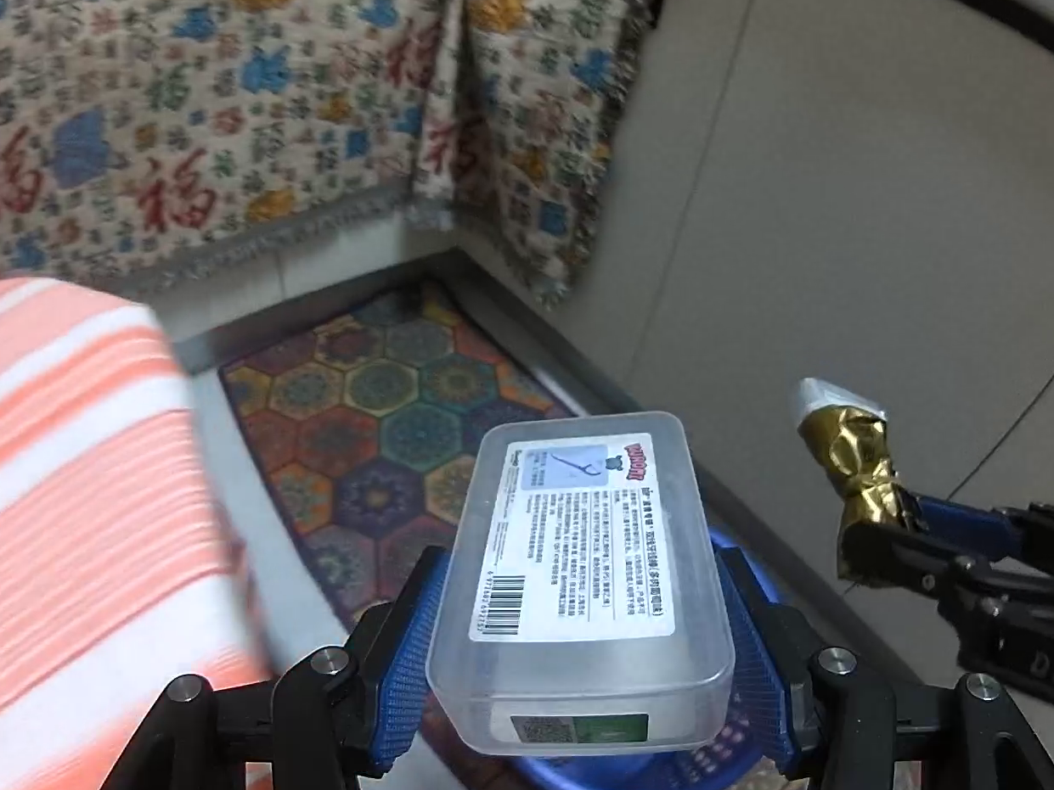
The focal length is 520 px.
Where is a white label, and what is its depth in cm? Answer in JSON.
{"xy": [577, 557], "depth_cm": 10.3}
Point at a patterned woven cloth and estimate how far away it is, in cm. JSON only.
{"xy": [214, 70], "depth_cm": 40.4}
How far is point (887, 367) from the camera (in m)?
0.44
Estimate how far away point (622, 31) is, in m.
0.46
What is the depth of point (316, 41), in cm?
47.0
